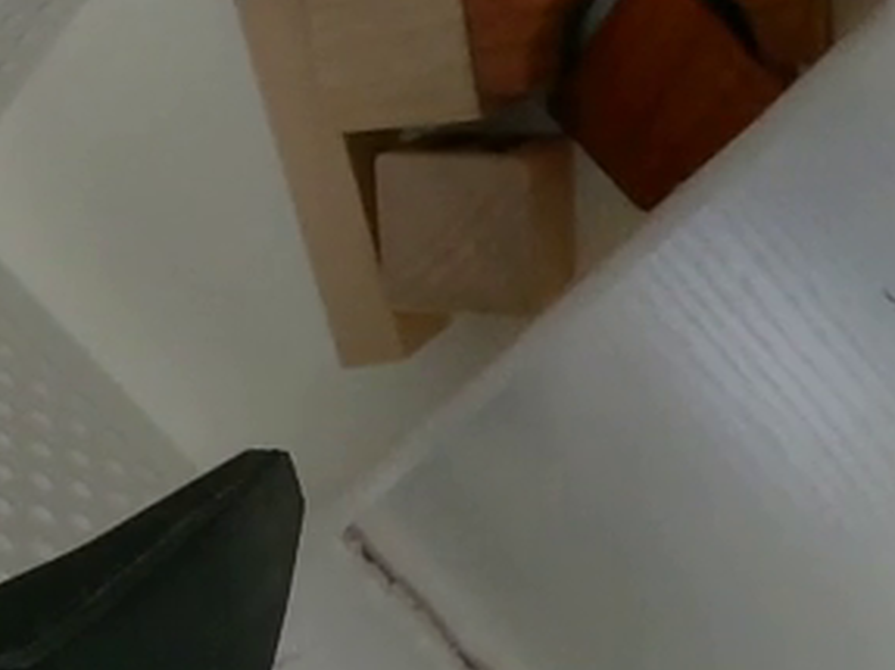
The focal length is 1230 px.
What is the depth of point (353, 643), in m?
0.31
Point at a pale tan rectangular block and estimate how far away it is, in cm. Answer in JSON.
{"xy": [328, 166], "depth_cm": 23.2}
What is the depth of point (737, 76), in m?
0.20
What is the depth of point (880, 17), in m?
0.23
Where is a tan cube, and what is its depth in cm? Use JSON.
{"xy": [475, 213], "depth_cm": 22.2}
